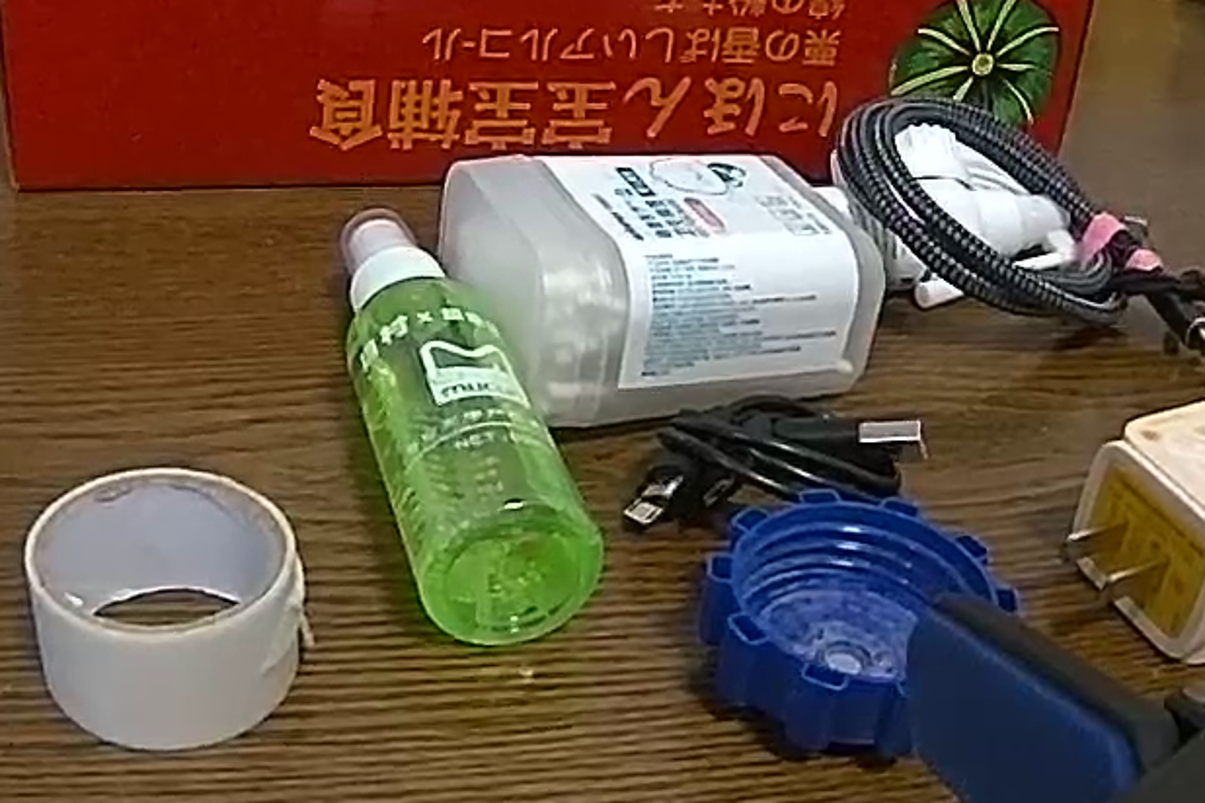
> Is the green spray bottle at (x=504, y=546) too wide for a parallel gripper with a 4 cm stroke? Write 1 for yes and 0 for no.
0
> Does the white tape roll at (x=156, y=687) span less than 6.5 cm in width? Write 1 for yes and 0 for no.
1
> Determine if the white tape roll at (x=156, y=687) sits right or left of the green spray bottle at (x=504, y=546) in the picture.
left
